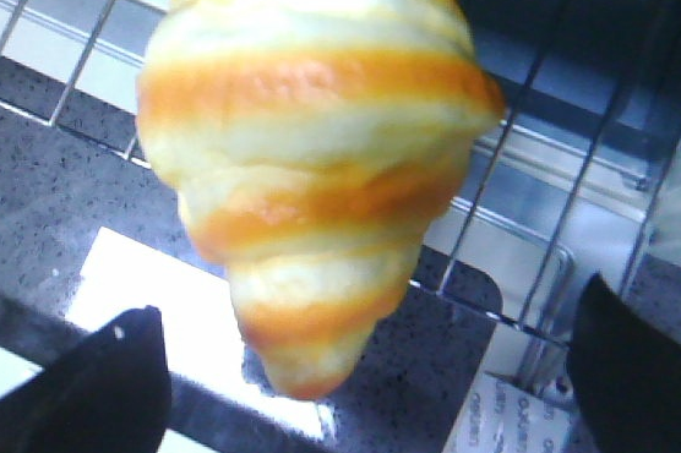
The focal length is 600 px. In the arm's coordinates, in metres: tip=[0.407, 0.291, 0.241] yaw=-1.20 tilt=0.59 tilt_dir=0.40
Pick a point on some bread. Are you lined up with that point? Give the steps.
Bread: at (315, 136)
Where the gripper would land: (371, 344)
Error right in the image ~ -0.009 m
Error up in the image ~ 0.040 m
Image right, in the arm's axes = (cos(yaw), sin(yaw)) = (cos(-1.20), sin(-1.20)) = (0.362, -0.932)
Image up, in the arm's axes = (-sin(yaw), cos(yaw)) = (0.932, 0.362)
Move = error right * image right + error up * image up = -0.009 * (0.362, -0.932) + 0.040 * (0.932, 0.362) = (0.034, 0.023) m
Goal = tip + move = (0.407, 0.291) + (0.034, 0.023) = (0.441, 0.314) m
Distance to move = sqrt(0.034**2 + 0.023**2) = 0.041 m
Lined up (within 0.02 m)? 0.041 >= 0.02, so no
